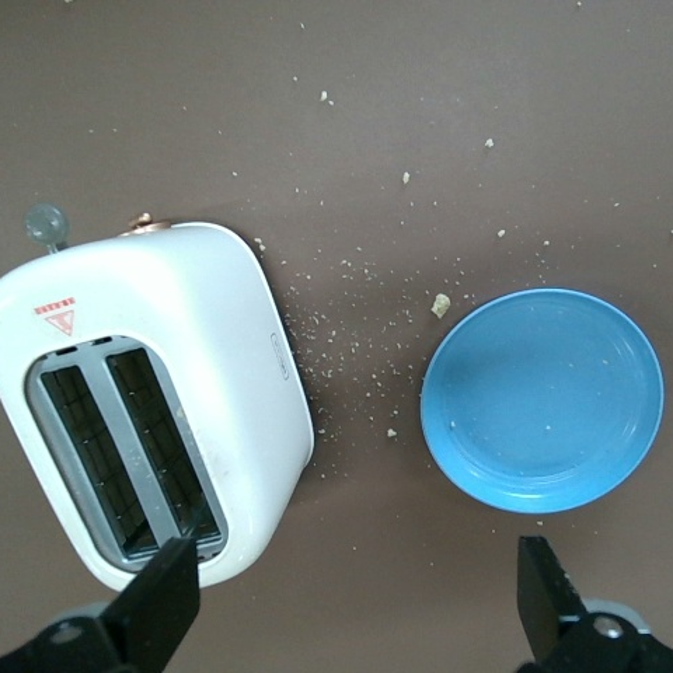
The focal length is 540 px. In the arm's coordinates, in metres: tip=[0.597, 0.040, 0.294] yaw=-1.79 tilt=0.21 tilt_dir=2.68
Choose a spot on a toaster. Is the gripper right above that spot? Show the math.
Toaster: pixel (135, 351)
Where the gripper would land: (400, 313)
Offset right in the picture: about -0.148 m
Offset up in the picture: about 0.014 m (measured in the arm's xy plane; from this camera angle, the point appears below the landing spot)
Picture right, in the arm's axes = (cos(yaw), sin(yaw)) = (cos(-1.79), sin(-1.79)) = (-0.217, -0.976)
Picture up, in the arm's axes = (-sin(yaw), cos(yaw)) = (0.976, -0.217)
Move = offset right * picture right + offset up * picture up = -0.148 * (-0.217, -0.976) + 0.014 * (0.976, -0.217) = (0.046, 0.141) m
Goal = tip + move = (0.597, 0.040) + (0.046, 0.141) = (0.643, 0.181) m
Length of the move = sqrt(0.046^2 + 0.141^2) = 0.148 m
Lined up (within 0.02 m)? 0.148 >= 0.02, so no
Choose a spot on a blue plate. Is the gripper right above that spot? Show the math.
Blue plate: pixel (544, 391)
Where the gripper would land: (400, 313)
Offset right in the picture: about 0.122 m
Offset up in the picture: about -0.067 m
Picture right, in the arm's axes = (cos(yaw), sin(yaw)) = (cos(-1.79), sin(-1.79)) = (-0.217, -0.976)
Picture up, in the arm's axes = (-sin(yaw), cos(yaw)) = (0.976, -0.217)
Move = offset right * picture right + offset up * picture up = 0.122 * (-0.217, -0.976) + (-0.067) * (0.976, -0.217) = (-0.092, -0.105) m
Goal = tip + move = (0.597, 0.040) + (-0.092, -0.105) = (0.505, -0.065) m
Length of the move = sqrt((-0.092)^2 + (-0.105)^2) = 0.140 m
Lined up (within 0.02 m)? 0.140 >= 0.02, so no
